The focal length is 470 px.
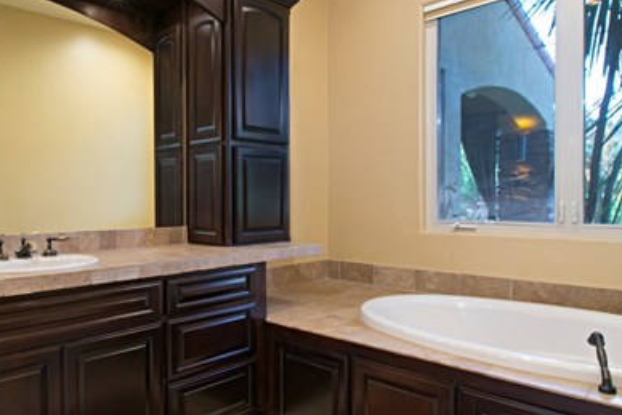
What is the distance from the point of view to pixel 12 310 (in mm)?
1656

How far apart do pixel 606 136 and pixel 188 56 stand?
7.85ft

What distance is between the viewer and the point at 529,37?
2983 millimetres

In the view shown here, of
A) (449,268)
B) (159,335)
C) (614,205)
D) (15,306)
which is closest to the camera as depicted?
(15,306)

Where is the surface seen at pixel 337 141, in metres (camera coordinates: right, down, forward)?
(0.19, -0.51, 3.71)

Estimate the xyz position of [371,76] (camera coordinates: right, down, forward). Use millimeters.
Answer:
(420, -957, 3500)

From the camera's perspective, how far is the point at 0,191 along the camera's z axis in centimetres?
217

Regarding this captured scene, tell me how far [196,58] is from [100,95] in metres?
0.61

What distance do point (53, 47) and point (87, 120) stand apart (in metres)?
0.42

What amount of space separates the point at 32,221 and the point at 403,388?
1.95m

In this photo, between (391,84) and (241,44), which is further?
(391,84)

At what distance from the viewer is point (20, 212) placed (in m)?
2.22

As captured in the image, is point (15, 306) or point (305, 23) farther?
point (305, 23)

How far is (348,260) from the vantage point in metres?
3.65

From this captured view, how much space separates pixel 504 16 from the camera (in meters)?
3.08

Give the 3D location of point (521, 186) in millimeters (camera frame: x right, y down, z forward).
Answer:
(1251, -126, 2998)

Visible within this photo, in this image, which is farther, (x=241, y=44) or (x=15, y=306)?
(x=241, y=44)

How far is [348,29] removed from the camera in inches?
143

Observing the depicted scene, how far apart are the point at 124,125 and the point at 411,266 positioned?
82.5 inches

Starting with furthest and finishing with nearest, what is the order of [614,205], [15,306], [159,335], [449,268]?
1. [449,268]
2. [614,205]
3. [159,335]
4. [15,306]

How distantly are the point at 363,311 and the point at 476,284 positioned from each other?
90 centimetres

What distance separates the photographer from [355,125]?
359cm

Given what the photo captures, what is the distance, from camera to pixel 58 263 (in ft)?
6.93
